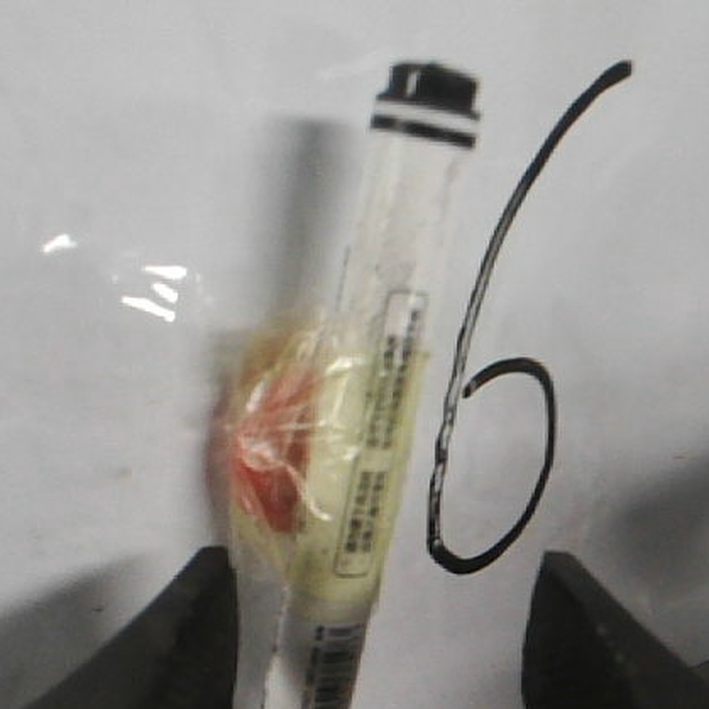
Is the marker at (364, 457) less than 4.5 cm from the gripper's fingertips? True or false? true
